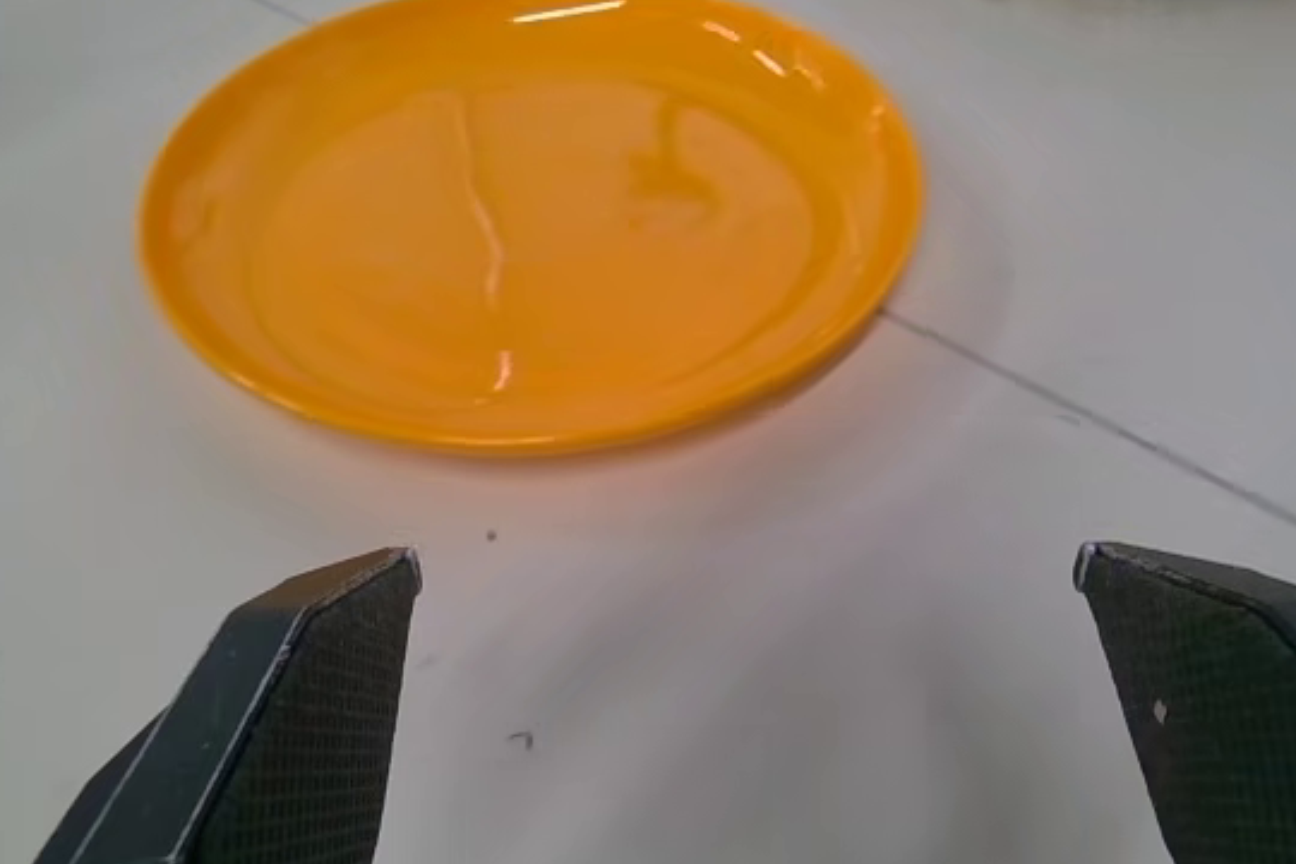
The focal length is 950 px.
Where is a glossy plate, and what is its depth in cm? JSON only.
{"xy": [538, 217], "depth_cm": 27.5}
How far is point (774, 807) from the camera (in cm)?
16.4
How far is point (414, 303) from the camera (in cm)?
24.8
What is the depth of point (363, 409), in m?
0.220
